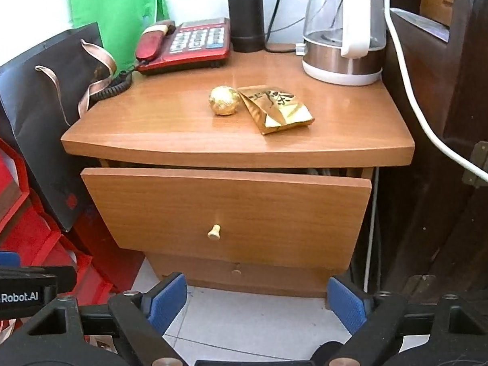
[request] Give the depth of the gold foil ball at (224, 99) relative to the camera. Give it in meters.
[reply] About 0.339m from the camera.
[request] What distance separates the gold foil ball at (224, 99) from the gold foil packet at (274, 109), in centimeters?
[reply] Looks like 6.2cm.
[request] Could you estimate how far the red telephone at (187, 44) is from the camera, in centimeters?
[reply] Around 49.1cm.
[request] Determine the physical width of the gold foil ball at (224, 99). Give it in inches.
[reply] About 1.5in.
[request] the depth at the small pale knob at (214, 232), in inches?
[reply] That's 14.7in.
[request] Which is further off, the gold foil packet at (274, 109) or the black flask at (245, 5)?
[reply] That would be the black flask.
